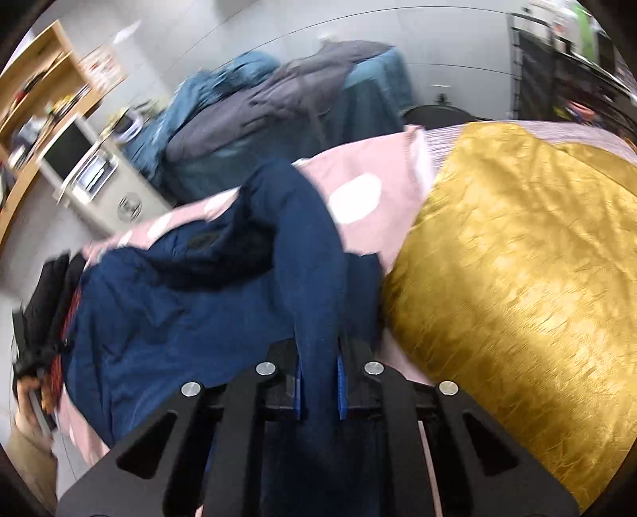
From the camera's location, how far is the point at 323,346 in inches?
3.57

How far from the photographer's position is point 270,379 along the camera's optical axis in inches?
2.87

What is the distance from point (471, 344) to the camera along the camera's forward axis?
120 millimetres

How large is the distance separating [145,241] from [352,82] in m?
0.652

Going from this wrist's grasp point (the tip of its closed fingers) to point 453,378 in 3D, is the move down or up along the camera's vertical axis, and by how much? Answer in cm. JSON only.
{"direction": "down", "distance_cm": 3.9}

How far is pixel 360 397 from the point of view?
0.068 m

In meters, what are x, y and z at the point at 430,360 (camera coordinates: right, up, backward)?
(0.077, -0.070, -0.145)

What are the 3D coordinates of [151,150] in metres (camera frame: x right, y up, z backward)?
(-0.996, 0.644, -1.110)

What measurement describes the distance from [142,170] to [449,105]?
1711 mm

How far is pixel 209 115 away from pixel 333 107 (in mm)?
882

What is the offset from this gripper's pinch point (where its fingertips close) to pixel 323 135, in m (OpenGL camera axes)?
(0.015, 0.361, -0.462)

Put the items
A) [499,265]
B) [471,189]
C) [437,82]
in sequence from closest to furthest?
[499,265]
[471,189]
[437,82]

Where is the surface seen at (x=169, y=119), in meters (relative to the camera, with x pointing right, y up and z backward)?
(-0.897, 0.842, -1.104)

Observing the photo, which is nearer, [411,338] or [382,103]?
[411,338]

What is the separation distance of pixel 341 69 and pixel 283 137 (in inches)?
10.42

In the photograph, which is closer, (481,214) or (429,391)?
(429,391)

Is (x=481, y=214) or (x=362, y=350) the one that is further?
(x=481, y=214)

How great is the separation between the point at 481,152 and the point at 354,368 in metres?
0.192

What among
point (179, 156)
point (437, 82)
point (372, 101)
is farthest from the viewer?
point (179, 156)

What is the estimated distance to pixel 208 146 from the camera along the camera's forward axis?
0.870 m

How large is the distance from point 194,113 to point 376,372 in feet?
5.479

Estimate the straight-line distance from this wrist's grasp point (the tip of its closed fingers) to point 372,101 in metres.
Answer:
0.631

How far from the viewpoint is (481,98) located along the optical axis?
704 mm

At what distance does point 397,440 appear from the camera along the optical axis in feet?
0.151

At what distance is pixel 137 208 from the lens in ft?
3.585

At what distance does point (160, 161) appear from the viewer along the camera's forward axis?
45.33 inches

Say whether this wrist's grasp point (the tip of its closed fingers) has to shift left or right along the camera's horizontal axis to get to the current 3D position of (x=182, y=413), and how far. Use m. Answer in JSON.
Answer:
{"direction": "left", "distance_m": 0.040}
